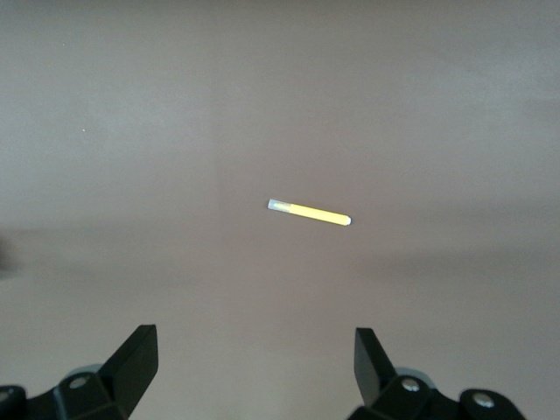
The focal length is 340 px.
<question>is the yellow pen left of the jaws
(Y/N)</question>
<answer>N</answer>
<question>tcp to the yellow pen along the approach axis, how far
Give it in millimeters. No need to be exact. Just the number.</question>
<answer>380</answer>
